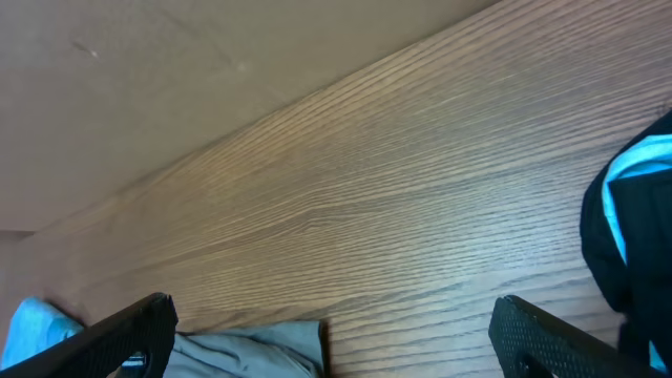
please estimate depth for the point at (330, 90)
The point at (330, 90) sits about 427 mm away.
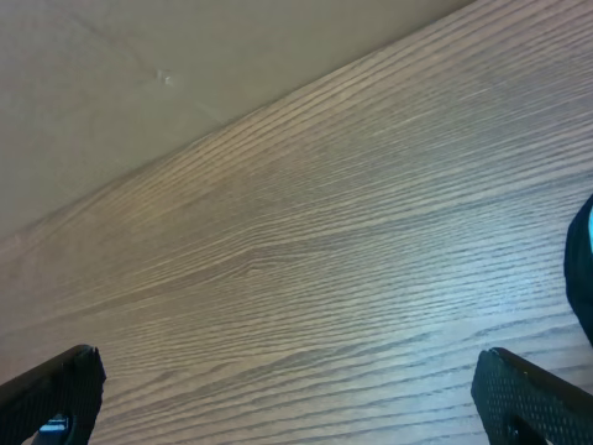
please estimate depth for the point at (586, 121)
The point at (586, 121) sits about 276 mm away.
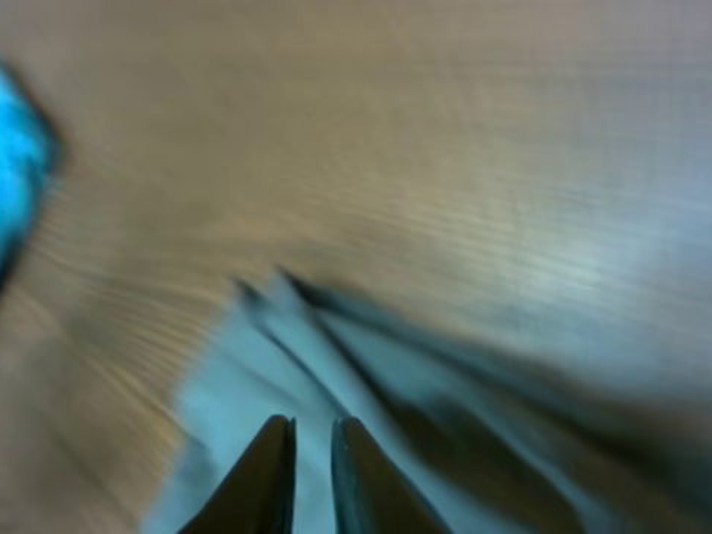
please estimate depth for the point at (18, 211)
The point at (18, 211) sits about 386 mm away.
